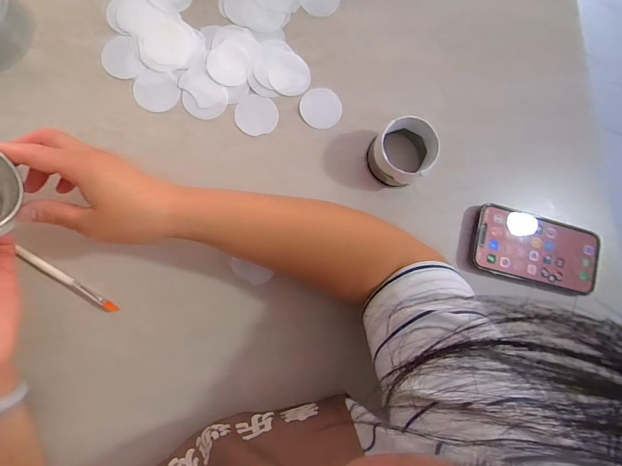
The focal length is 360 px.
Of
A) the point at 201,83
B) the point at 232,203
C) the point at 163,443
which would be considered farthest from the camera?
the point at 201,83

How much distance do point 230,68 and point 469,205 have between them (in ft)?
1.04

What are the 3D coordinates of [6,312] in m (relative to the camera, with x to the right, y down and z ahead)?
(-0.270, 0.071, 0.323)

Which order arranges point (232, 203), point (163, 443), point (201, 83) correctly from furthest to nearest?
1. point (201, 83)
2. point (163, 443)
3. point (232, 203)

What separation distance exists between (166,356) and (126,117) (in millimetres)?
263

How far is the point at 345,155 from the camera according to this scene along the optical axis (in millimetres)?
425

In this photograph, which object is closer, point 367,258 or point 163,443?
point 367,258

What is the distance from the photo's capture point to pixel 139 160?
39.3cm

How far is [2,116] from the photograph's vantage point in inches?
15.03

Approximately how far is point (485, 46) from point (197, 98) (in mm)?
471

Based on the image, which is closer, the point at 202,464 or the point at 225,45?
the point at 202,464

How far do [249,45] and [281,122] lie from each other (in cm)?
9.7

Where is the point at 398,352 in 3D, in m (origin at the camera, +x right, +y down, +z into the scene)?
(0.072, 0.099, 0.301)

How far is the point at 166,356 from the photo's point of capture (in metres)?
0.39

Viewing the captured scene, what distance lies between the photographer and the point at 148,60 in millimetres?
404

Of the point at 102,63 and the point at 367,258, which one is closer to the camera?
the point at 367,258

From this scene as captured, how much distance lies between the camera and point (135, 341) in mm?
384

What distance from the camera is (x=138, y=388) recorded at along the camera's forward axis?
379 mm

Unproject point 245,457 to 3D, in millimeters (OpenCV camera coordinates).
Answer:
(-51, 175, 284)

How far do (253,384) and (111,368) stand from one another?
0.483 ft

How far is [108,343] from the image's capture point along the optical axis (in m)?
0.38

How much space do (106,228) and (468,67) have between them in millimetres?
600

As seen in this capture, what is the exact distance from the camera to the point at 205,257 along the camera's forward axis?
1.292ft
